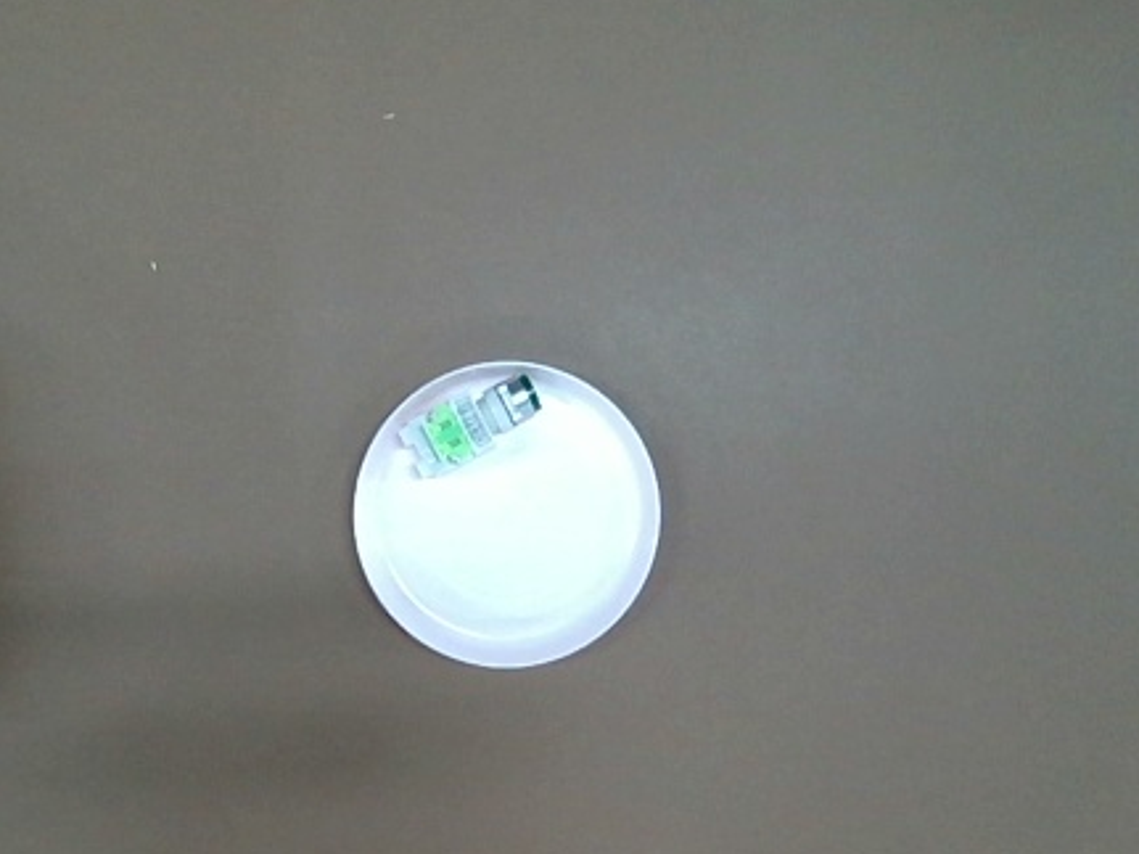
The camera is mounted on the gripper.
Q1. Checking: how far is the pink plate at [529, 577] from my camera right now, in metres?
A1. 0.636 m

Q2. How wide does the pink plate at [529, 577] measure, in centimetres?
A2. 18.4 cm

